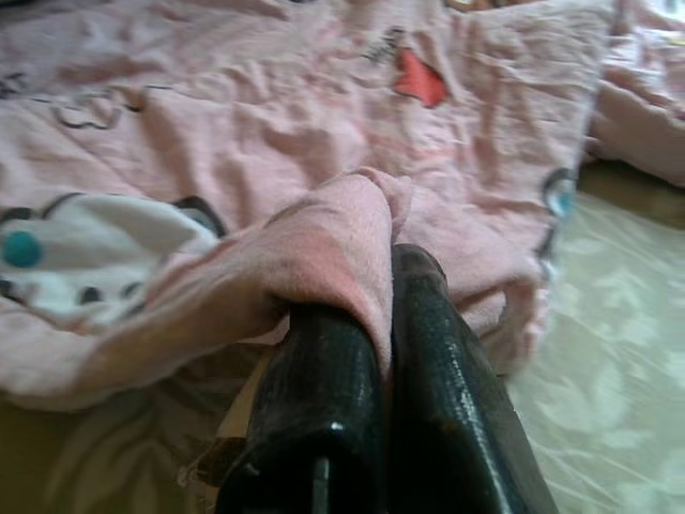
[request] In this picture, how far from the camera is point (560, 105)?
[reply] 39.2 cm
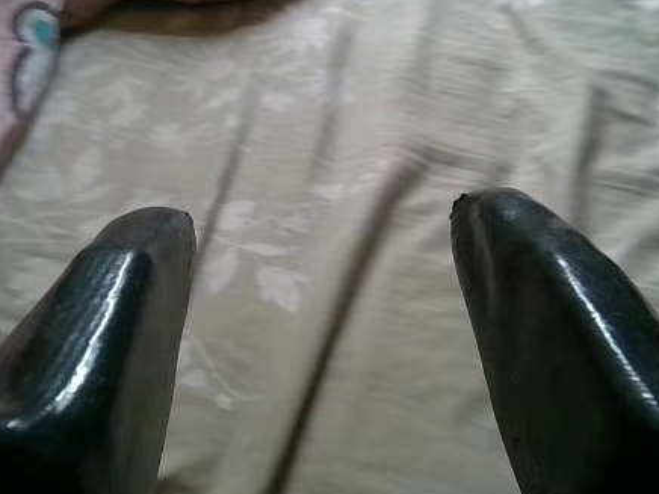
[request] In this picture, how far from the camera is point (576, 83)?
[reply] 56.5 cm
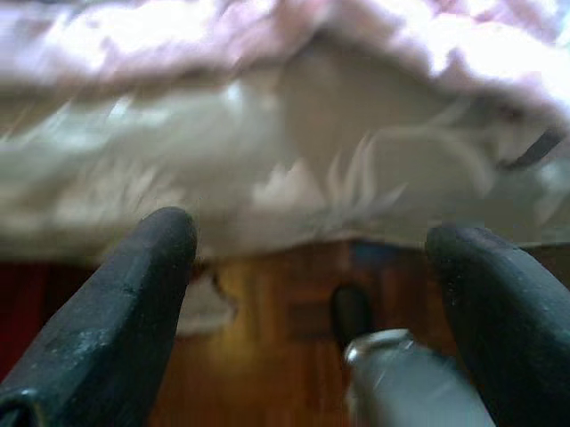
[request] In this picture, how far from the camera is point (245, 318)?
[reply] 68.3 cm
